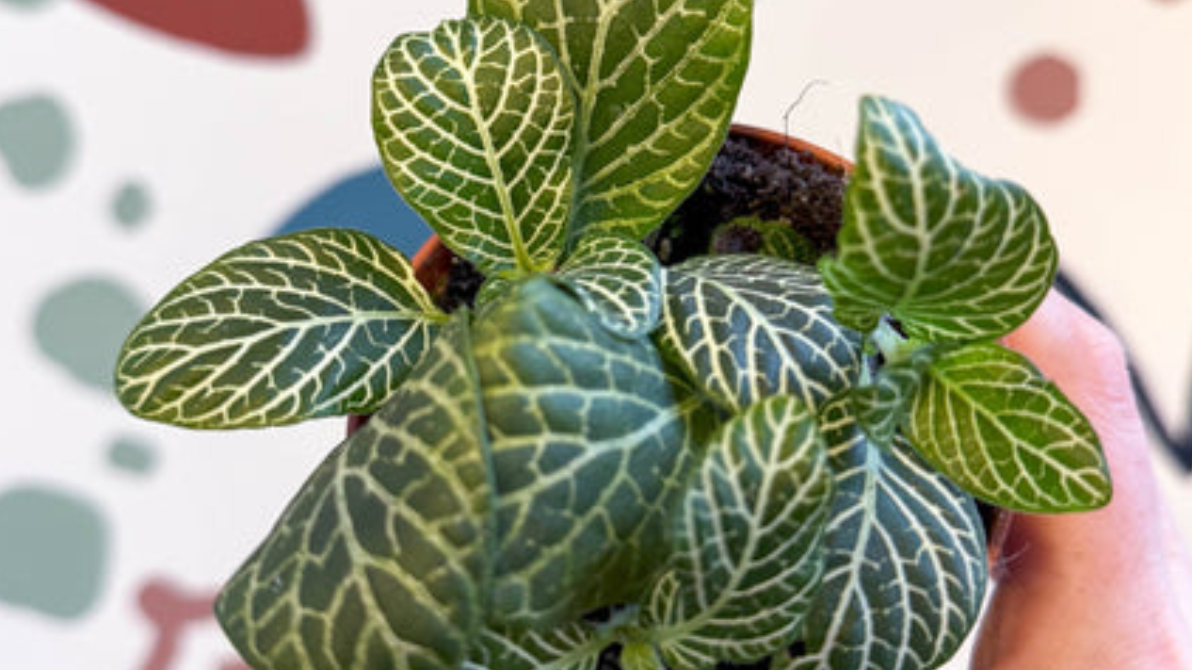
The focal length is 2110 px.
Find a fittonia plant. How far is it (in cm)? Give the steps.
Location: (611, 383)
Edges: (221, 595), (1018, 187)
Span in pixels = √((1018 − 221)² + (595 − 187)²) = 895 px
Actual span ≈ 10.6 cm
Distance = focal length × actual span / span in pixels = 2110 × 10.6 / 895 = 25.0 cm
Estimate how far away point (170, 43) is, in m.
0.389
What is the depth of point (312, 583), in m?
0.234
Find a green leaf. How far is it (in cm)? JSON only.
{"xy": [379, 552], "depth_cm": 23.2}
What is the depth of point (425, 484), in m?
0.230
